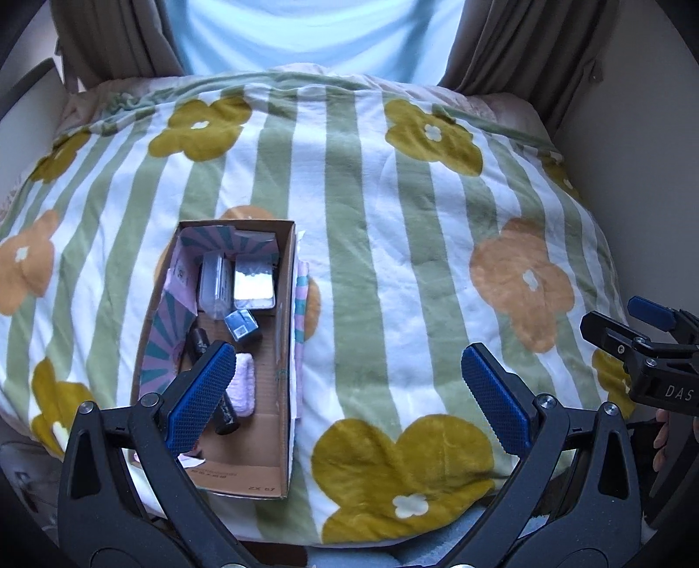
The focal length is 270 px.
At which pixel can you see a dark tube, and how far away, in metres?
[227, 414], 0.254 metres

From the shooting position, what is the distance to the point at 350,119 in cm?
55.6

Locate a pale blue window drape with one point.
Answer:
(305, 31)

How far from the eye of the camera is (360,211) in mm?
465

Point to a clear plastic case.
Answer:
(214, 284)

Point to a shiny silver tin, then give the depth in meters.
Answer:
[254,284], 0.349 meters

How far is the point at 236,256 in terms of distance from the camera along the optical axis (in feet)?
1.20

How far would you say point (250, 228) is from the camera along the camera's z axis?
337 millimetres

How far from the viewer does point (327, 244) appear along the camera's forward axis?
1.424 ft

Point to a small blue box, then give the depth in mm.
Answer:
(241,326), 322 mm

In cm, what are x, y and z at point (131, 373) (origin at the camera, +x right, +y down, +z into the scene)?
(-32.1, 15.2, 27.6)

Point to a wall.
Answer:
(646, 130)

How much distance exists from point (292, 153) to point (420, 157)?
264mm

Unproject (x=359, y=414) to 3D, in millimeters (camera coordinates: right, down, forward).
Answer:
(13, 189, 316)

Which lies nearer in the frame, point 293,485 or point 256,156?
point 293,485

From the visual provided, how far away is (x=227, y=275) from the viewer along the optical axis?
1.154 ft

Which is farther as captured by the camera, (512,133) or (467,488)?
(512,133)

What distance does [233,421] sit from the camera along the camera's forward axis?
0.25 m

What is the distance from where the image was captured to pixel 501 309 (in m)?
0.42

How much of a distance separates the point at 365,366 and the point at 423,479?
180 millimetres

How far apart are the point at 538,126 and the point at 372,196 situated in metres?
0.60

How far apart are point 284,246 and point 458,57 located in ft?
2.12
